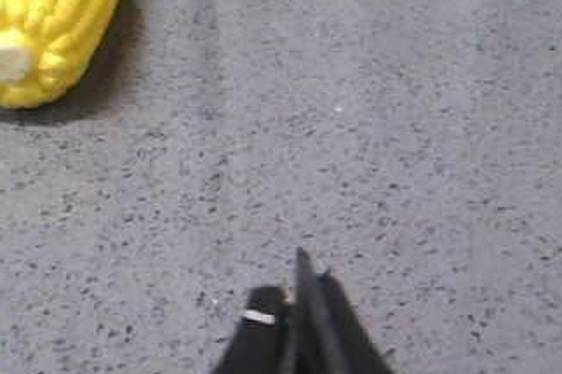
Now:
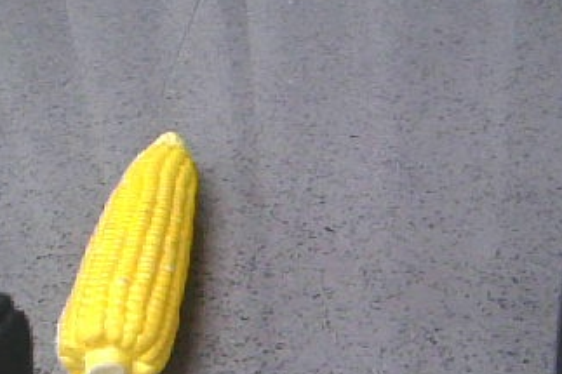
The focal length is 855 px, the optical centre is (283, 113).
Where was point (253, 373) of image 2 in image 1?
[188, 97]
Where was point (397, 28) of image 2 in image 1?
out of view
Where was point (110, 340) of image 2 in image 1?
[12, 18]
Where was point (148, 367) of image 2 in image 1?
[59, 59]
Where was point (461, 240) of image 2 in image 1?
[434, 4]
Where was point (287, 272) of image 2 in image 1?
[235, 25]
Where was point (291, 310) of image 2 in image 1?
[237, 52]
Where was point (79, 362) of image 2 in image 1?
out of view
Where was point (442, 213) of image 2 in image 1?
out of view
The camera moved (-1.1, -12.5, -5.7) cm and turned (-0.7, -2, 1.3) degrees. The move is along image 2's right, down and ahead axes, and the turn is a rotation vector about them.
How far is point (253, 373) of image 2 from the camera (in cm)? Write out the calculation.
In image 1: (188, 97)
Lens distortion: small
With the camera's turn undone = (188, 97) rotated by (0.7, 2, -1.3) degrees = (218, 88)
Disparity in y = 88 - 373 = -285 px
Pixels from centre = 88 - 113 = -25 px
Depth = (focal length · move down - pixels from centre · move ahead) / disparity = (855 · (-12.5) - (-25) · (-5.7)) / (-285) = (-10687.5 - 142.5) / (-285) = -10830 / (-285) = 38.0 cm
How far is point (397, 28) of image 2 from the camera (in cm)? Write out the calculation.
In image 1: out of view, so can't triangulate
Depth ≈ 68.3 cm
